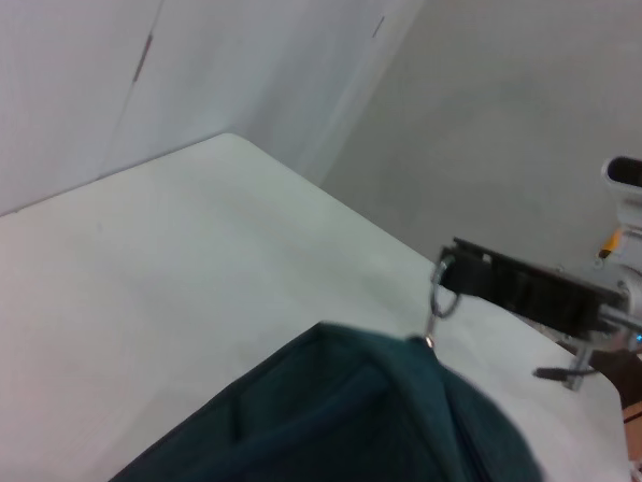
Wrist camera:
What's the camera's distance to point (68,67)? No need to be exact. Point (68,67) has a depth from the camera of 18 in.
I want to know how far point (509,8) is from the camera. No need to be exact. From the viewpoint of this photo, point (509,8) is 54 in away.
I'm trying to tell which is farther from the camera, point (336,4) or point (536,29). As for point (336,4) and point (536,29), the farther away is point (536,29).
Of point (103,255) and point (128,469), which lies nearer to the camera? Between point (103,255) and point (128,469), the lens is nearest to point (128,469).
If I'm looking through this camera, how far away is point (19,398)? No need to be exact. The estimated depth of point (19,398) from the camera is 16 in.
